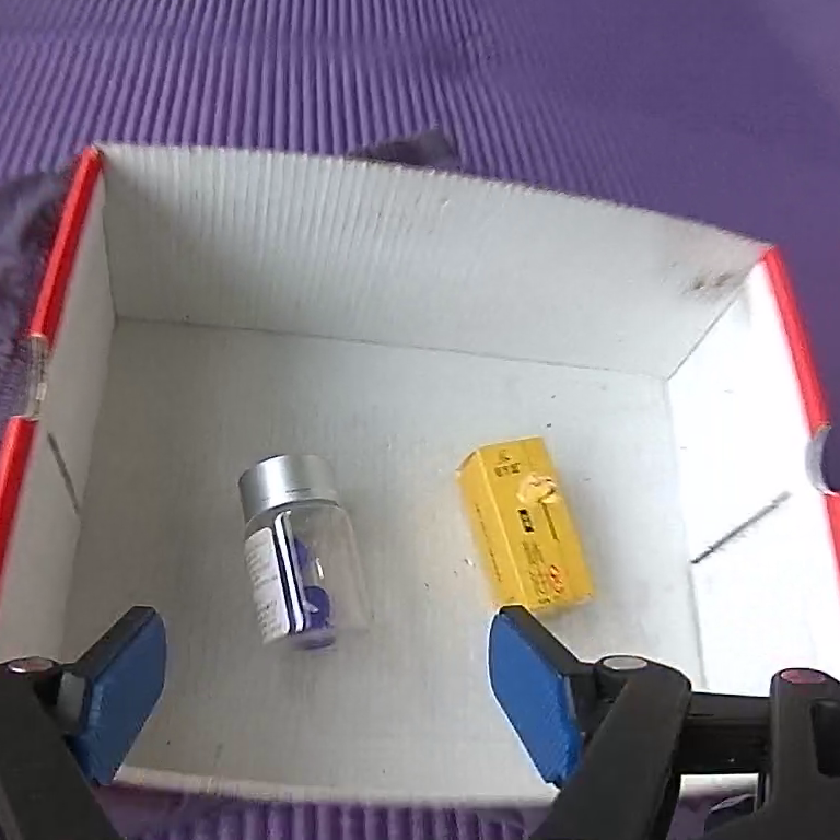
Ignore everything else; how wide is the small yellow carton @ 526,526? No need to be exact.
0.04 metres
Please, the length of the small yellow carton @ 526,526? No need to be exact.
0.07 metres
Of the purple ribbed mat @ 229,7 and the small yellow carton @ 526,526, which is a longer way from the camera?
the purple ribbed mat
